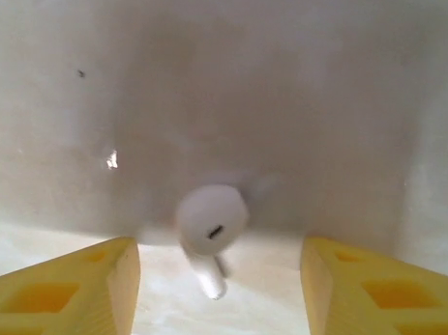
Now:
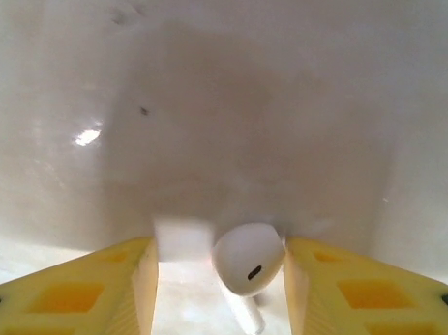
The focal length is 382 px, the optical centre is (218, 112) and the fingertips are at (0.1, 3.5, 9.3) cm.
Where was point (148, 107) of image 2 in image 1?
[84, 69]
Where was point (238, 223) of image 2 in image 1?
[195, 185]
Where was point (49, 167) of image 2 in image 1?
[6, 138]
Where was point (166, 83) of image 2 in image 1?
[97, 44]
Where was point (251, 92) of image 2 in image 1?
[175, 45]
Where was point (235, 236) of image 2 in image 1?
[194, 198]
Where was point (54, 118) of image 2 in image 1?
[3, 89]
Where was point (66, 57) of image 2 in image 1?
[6, 28]
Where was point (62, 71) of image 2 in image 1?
[4, 42]
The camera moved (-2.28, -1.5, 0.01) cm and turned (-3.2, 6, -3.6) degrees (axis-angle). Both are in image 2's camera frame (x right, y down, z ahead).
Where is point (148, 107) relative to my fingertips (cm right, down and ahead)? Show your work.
Match in image 1: (84, 69)
Lens distortion: small
With the camera's turn undone = (84, 69) rotated by (3.2, -6, 3.6) degrees = (40, 35)
Shift in x = 40 - 148 = -108 px
Pixels from centre = 40 - 218 = -178 px
Depth = (focal length * move right - pixels from centre * move ahead) / shift = (382 * (-2.28) - (-178) * 0.01) / (-108) = (-870.96 - (-1.78)) / (-108) = -869.18 / (-108) = 8.0 cm
Right of the camera = (x - centre x) * depth / focal length = (148 - 218) * 8.0 / 382 = -1.5 cm
Down from the camera = (y - centre y) * depth / focal length = (107 - 112) * 8.0 / 382 = -0.1 cm
Offset = (right, down, depth) - fingertips = (-1.5, -0.1, 8.0) - (0.1, 3.5, 9.3) = (-1.6, -3.6, -1.3) cm
Between the fingers? no
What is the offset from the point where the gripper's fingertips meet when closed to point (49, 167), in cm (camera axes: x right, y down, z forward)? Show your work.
Match in image 1: (6, 138)
Lens distortion: small
With the camera's turn undone = (6, 138) rotated by (3.2, -6, 3.6) degrees = (-50, 102)
Shift in x = -50 - 49 = -99 px
Pixels from centre = -50 - 218 = -268 px
Depth = (focal length * move right - pixels from centre * move ahead) / shift = (382 * (-2.28) - (-268) * 0.01) / (-99) = (-870.96 - (-2.68)) / (-99) = -868.28 / (-99) = 8.8 cm
Right of the camera = (x - centre x) * depth / focal length = (49 - 218) * 8.8 / 382 = -3.9 cm
Down from the camera = (y - centre y) * depth / focal length = (167 - 112) * 8.8 / 382 = 1.3 cm
Offset = (right, down, depth) - fingertips = (-3.9, 1.3, 8.8) - (0.1, 3.5, 9.3) = (-4.0, -2.2, -0.5) cm
Between the fingers? no
